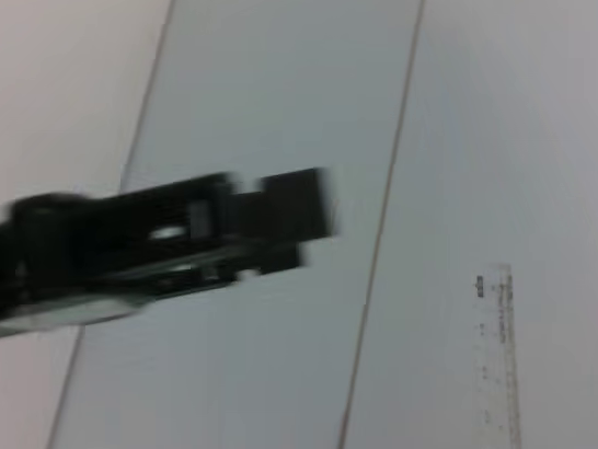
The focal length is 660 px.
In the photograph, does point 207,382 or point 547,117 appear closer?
point 547,117

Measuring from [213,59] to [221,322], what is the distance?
32.2cm

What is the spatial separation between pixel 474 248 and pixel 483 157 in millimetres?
76

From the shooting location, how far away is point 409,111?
591 millimetres

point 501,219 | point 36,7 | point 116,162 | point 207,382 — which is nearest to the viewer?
point 501,219

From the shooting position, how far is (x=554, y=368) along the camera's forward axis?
454 millimetres

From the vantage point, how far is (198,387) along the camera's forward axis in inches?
25.48

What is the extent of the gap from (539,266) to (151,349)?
0.410m

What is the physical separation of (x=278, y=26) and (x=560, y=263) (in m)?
0.413

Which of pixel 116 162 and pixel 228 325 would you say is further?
pixel 116 162

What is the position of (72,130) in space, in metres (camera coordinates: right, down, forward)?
(-0.259, -0.107, 0.765)

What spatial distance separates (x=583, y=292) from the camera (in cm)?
45.8

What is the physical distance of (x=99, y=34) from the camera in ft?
2.571

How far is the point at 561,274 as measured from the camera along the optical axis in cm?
47.0

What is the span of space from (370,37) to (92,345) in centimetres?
45.9

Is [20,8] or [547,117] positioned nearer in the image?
[547,117]

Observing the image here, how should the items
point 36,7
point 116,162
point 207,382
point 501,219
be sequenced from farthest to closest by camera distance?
point 116,162, point 36,7, point 207,382, point 501,219

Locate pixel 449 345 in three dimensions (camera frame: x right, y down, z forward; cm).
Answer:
(11.4, 9.2, 50.3)

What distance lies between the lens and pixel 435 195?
0.550 m

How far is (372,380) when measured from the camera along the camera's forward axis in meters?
0.534

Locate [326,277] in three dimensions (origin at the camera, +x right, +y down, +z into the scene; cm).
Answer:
(2.5, 4.8, 59.2)

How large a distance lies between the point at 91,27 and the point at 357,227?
1.369 ft

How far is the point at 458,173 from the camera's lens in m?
0.543
